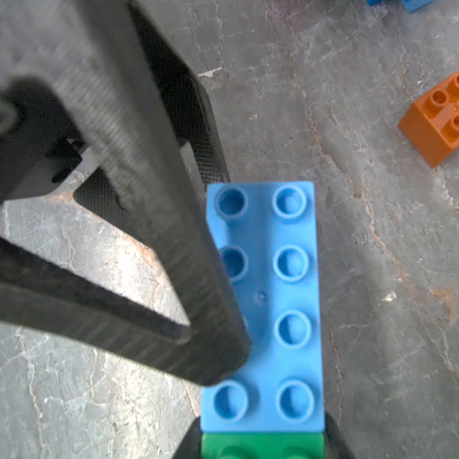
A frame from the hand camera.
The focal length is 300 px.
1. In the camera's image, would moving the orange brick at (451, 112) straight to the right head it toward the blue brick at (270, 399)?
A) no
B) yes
A
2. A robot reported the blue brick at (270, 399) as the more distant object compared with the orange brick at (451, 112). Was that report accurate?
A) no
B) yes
A
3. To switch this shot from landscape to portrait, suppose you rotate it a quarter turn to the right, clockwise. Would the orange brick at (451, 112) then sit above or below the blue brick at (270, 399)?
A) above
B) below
B
